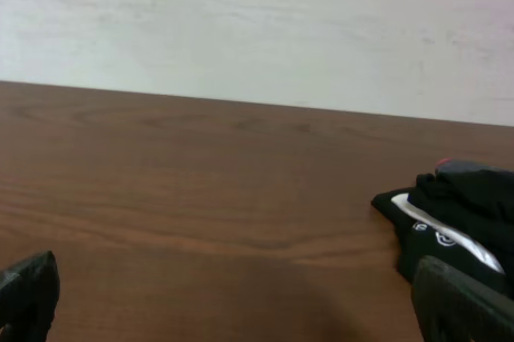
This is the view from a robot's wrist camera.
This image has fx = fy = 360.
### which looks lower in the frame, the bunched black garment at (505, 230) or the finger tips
The finger tips.

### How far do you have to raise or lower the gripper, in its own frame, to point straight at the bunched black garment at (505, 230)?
Down 4.1 in.

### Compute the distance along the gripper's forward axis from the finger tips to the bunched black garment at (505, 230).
Approx. 6.4 in.

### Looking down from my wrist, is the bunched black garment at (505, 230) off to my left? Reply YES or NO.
NO.

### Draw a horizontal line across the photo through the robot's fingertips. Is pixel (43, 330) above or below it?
Below.

